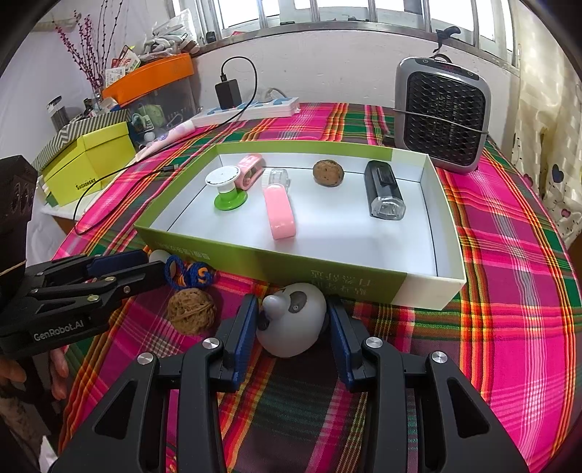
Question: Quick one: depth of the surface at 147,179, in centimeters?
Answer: Around 30 cm

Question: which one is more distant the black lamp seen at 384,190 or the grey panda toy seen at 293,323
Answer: The black lamp

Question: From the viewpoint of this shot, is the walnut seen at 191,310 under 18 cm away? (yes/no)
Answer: Yes

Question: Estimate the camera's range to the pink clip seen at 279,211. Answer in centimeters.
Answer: Around 16 cm

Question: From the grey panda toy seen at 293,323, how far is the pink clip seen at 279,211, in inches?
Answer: Around 3 in

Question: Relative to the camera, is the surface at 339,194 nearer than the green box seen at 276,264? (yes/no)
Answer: No

